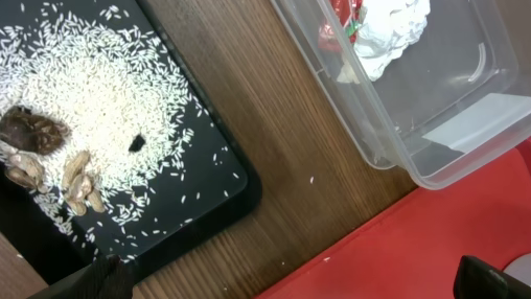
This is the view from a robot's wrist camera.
Distance, please: fingertips to the black tray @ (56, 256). 11.5 in in a straight line.
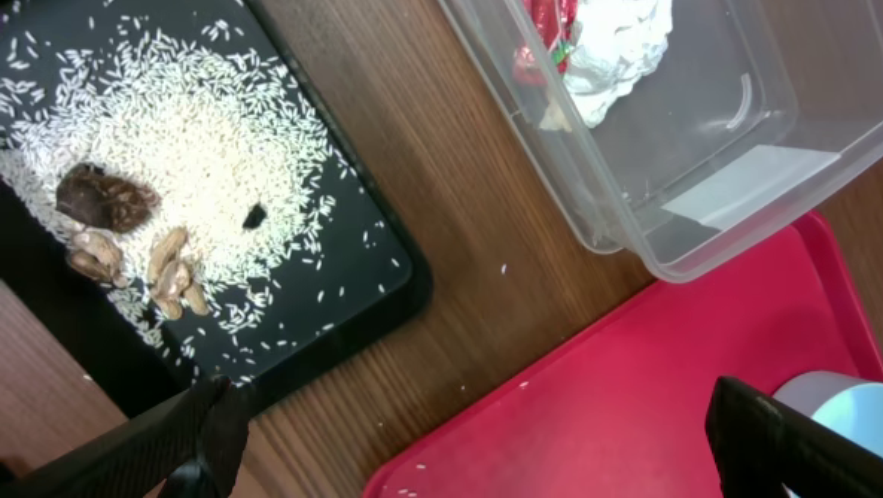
Distance, please: fingertips to the black tray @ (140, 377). 11.5 in in a straight line.
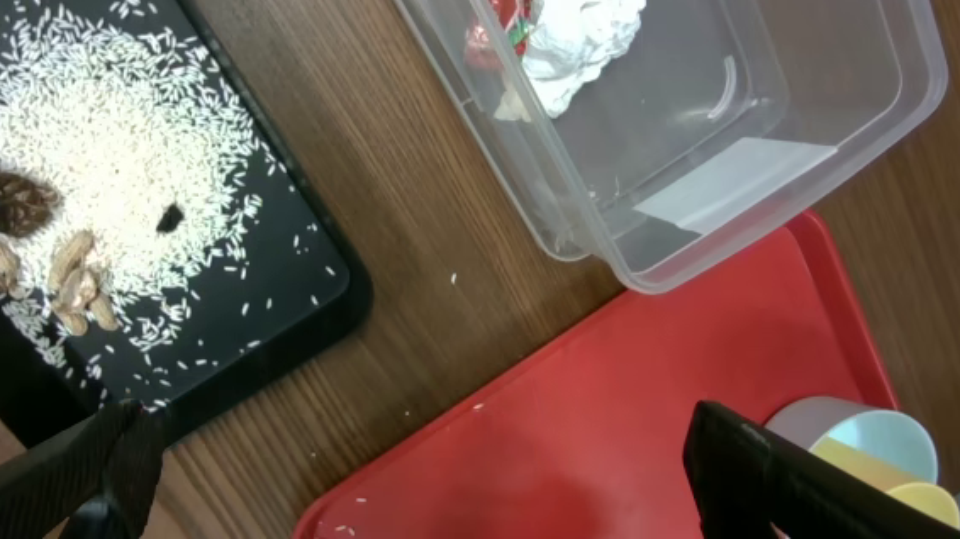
Distance, please: fingertips to the black tray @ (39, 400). 11.5 in in a straight line.
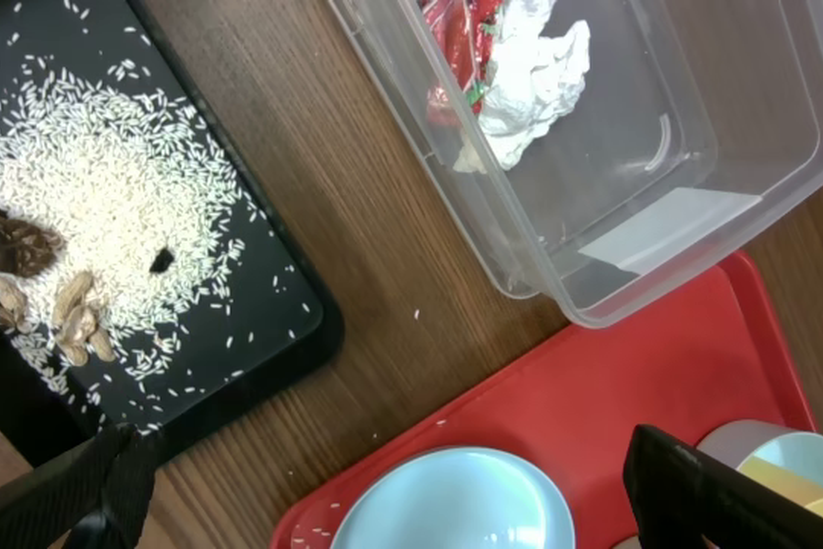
Distance, please: fingertips to the blue plate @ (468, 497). 11.9 in in a straight line.
